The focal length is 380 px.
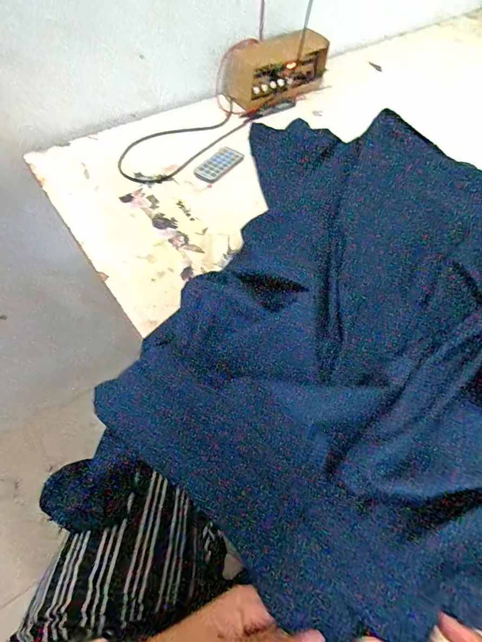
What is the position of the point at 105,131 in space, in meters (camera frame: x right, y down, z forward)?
(-0.216, -0.303, 0.609)

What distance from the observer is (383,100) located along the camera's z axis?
75.8cm

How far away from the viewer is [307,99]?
2.326ft

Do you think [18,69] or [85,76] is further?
[85,76]

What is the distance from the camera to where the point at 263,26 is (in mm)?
670

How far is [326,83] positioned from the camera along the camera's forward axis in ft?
2.422

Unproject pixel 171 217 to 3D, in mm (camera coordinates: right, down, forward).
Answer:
(-96, -145, 533)

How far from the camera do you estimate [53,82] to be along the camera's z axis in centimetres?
49.6

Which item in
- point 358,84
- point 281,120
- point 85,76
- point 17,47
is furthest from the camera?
point 358,84

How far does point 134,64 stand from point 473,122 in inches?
25.54

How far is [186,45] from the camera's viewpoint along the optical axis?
629 mm

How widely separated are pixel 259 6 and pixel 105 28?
0.282m

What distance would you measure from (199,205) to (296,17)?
1.430 feet

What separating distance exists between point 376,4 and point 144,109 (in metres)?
0.652

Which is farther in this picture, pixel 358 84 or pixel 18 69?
pixel 358 84

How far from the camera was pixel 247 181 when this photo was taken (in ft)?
1.919

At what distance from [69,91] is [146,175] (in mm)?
143

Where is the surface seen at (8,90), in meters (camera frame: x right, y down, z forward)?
(-0.267, -0.265, 0.439)

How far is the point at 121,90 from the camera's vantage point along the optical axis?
597 mm

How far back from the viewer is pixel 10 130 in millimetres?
472

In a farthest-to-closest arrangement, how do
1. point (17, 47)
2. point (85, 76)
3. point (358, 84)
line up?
point (358, 84) → point (85, 76) → point (17, 47)

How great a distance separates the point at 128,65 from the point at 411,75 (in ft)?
1.942
